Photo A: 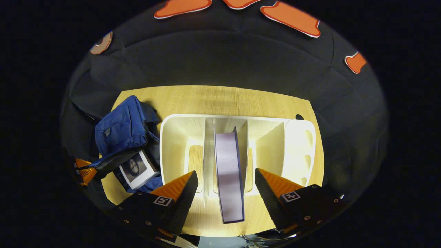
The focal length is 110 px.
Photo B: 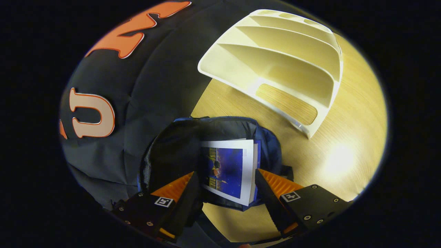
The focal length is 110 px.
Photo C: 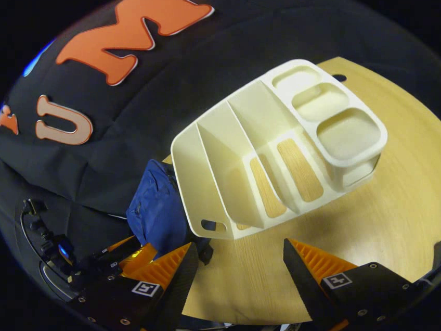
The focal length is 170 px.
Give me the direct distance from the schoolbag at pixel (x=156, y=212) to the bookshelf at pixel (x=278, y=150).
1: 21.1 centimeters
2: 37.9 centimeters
2: 37.9 centimeters
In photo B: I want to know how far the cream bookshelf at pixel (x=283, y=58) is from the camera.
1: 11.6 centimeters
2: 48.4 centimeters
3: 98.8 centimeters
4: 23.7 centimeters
1: 11.6 centimeters
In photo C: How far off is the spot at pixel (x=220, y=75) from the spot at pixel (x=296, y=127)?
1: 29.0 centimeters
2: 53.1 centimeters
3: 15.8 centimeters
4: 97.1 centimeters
1: 29.0 centimeters
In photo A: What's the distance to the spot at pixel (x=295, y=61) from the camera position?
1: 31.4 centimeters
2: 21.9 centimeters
2: 21.9 centimeters
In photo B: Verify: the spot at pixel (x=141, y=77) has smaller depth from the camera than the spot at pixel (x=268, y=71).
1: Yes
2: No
2: No
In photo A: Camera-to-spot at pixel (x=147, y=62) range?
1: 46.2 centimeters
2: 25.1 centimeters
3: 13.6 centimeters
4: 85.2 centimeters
2: 25.1 centimeters
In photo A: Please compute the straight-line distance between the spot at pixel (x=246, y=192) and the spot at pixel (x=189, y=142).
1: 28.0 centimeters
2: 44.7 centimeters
1: 28.0 centimeters
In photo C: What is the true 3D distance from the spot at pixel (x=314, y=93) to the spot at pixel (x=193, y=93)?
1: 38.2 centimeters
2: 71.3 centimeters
1: 38.2 centimeters
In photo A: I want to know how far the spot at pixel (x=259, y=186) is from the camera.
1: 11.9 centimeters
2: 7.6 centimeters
1: 11.9 centimeters
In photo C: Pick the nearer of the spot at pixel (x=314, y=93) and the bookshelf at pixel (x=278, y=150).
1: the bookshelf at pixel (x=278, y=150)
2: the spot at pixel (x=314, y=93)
2: the spot at pixel (x=314, y=93)
